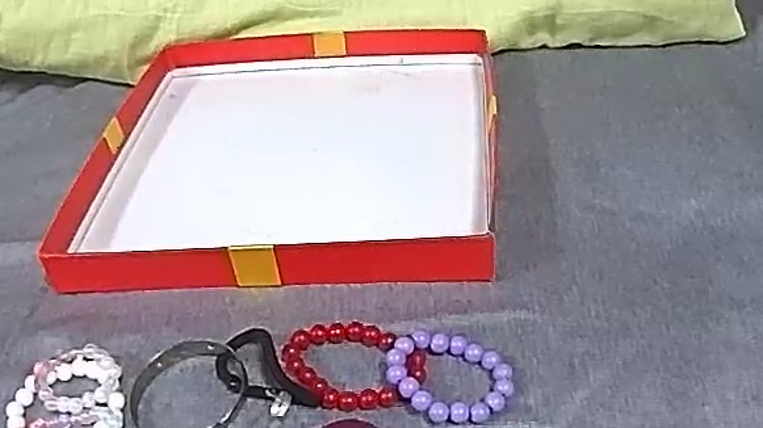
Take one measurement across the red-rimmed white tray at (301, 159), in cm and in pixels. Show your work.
True size ≈ 27.8 cm
Opposite edges: (83, 165), (494, 153)
Size in pixels = √((494 − 83)² + (165 − 153)²) = 411 px
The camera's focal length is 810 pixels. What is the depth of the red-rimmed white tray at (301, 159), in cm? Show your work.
Depth = focal length × true size ÷ size in pixels = 810 × 27.8 ÷ 411 = 54.8 cm
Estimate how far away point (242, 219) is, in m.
0.482
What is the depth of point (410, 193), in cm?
48.9
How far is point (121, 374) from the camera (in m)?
0.394
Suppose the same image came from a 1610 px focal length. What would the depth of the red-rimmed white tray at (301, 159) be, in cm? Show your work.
Depth = focal length × true size ÷ size in pixels = 1610 × 27.8 ÷ 411 = 108.9 cm
